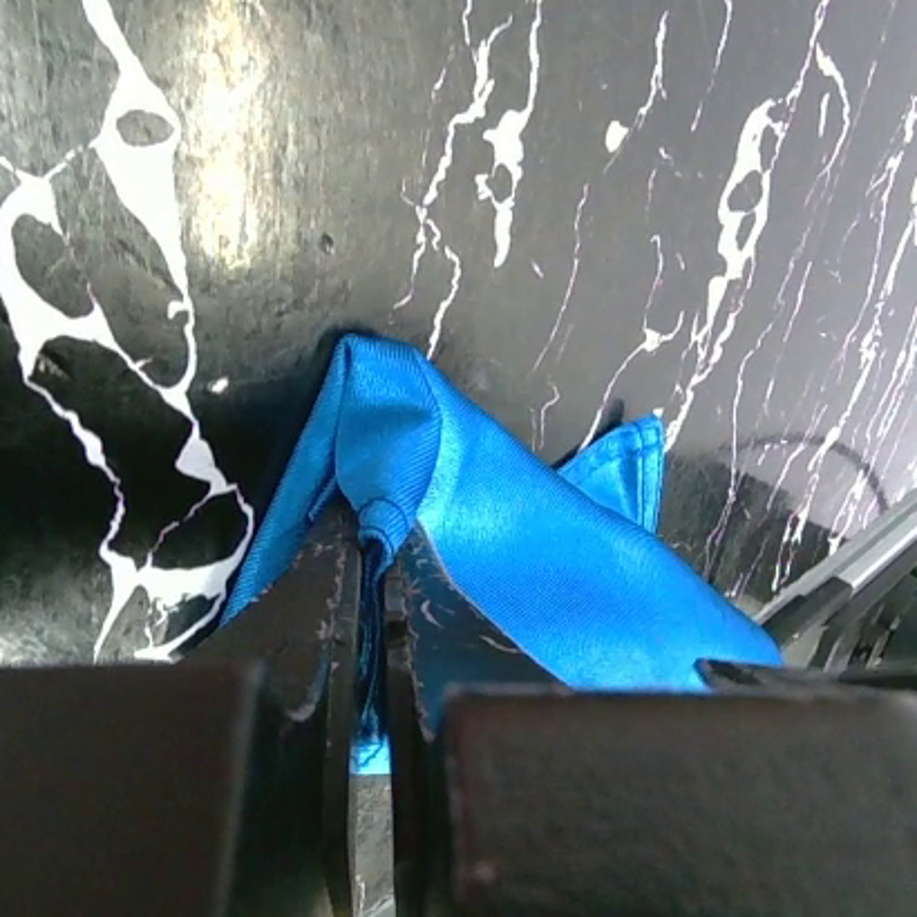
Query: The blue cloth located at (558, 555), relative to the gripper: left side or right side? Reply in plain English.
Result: Compared with the jaws, the blue cloth located at (558, 555) is off to the right.
